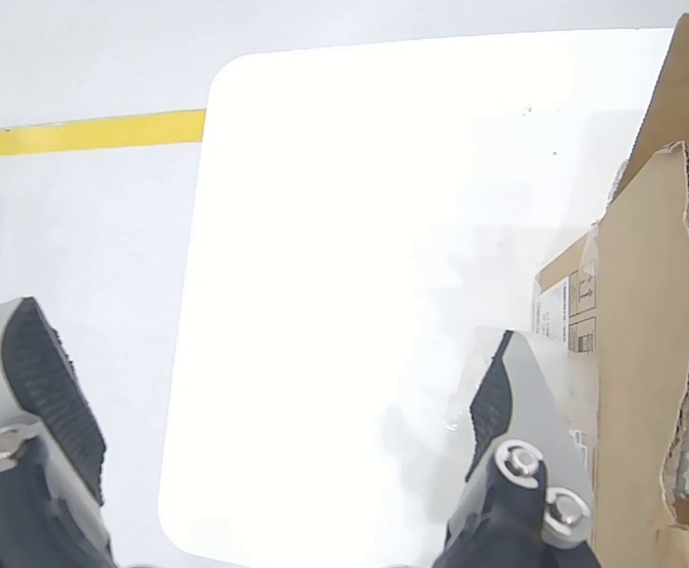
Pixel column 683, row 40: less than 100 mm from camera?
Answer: No.
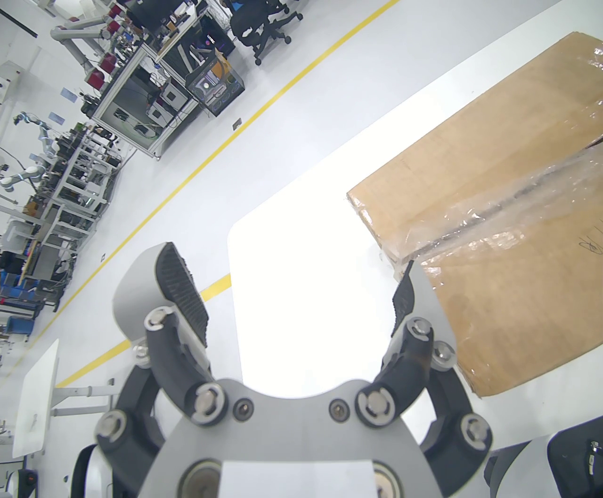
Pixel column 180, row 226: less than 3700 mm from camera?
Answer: Yes.
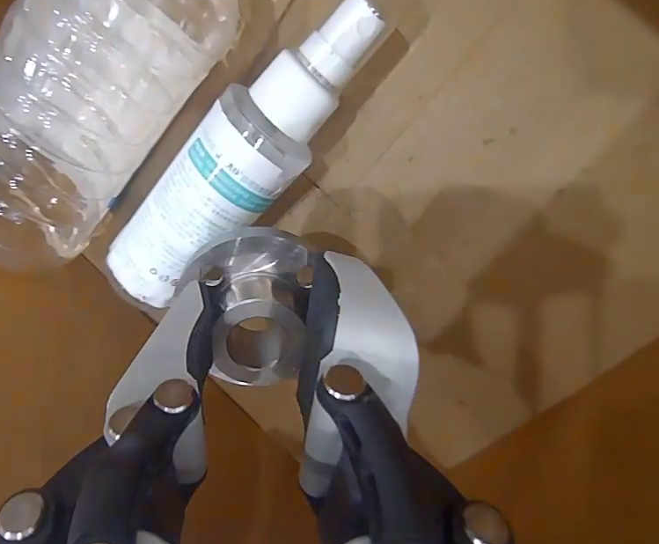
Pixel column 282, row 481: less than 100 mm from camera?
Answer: No.
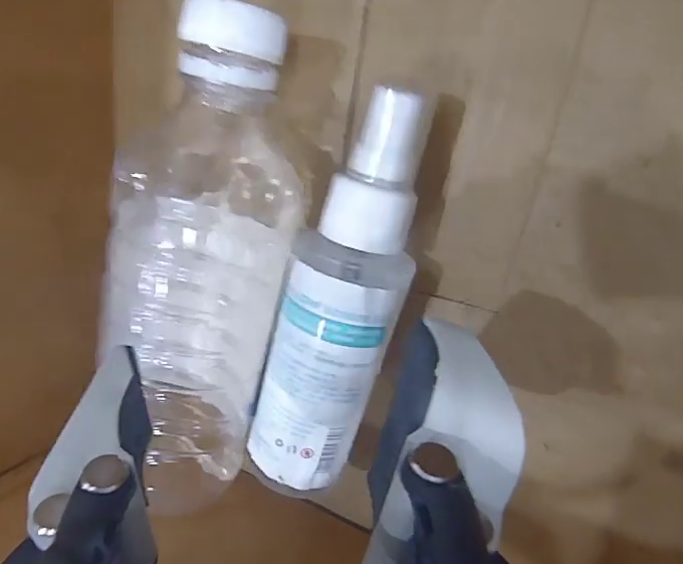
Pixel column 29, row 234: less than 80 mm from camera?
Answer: No.
